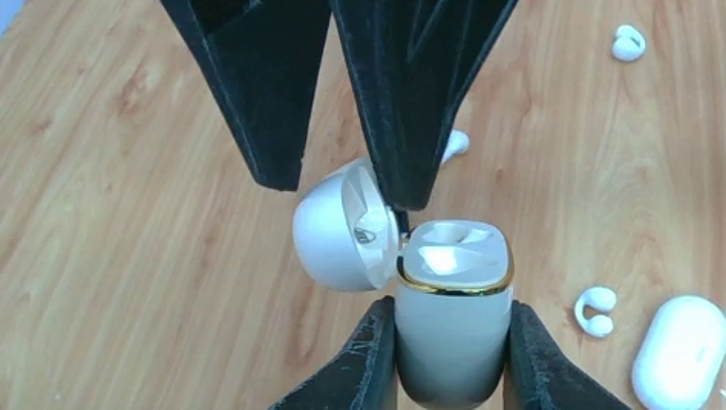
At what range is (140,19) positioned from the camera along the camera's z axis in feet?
1.940

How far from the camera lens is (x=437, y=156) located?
164 mm

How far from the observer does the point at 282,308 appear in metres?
0.411

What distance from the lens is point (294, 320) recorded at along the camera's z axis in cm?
40.5

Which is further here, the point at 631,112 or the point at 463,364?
the point at 631,112

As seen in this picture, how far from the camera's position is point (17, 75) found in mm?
587

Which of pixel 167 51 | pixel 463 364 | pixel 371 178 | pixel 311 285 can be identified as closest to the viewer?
pixel 463 364

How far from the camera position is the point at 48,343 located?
0.439 m

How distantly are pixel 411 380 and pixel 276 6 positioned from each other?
10.9 cm

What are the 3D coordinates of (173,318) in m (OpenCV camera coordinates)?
(-0.115, 0.071, 0.427)

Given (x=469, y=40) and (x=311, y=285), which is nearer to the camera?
(x=469, y=40)

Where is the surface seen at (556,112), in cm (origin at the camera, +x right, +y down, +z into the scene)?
(13.2, -6.3, 44.0)

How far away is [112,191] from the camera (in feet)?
1.622

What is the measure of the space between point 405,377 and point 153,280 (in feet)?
1.158

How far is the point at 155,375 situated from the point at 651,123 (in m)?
0.348

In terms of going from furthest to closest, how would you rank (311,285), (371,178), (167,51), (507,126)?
(167,51) → (507,126) → (311,285) → (371,178)

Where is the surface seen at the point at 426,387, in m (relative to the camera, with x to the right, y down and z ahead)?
(0.012, 0.033, 0.119)

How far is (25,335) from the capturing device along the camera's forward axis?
0.446 m

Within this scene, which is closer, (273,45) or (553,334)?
(273,45)

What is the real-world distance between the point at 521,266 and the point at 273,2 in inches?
9.95

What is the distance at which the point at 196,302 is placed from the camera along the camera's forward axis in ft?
1.407

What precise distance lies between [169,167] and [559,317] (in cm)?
29.3

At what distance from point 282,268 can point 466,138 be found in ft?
0.475
